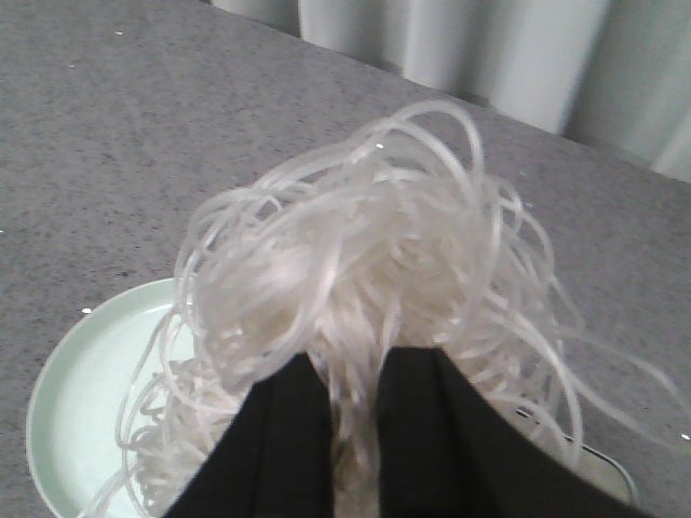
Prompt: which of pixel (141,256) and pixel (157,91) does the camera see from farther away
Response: pixel (157,91)

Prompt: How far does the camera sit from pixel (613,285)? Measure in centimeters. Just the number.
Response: 43.2

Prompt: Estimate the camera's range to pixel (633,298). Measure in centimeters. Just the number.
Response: 42.6

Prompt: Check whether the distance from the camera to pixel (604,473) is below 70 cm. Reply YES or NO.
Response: YES.

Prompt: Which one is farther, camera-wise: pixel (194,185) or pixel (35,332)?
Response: pixel (194,185)

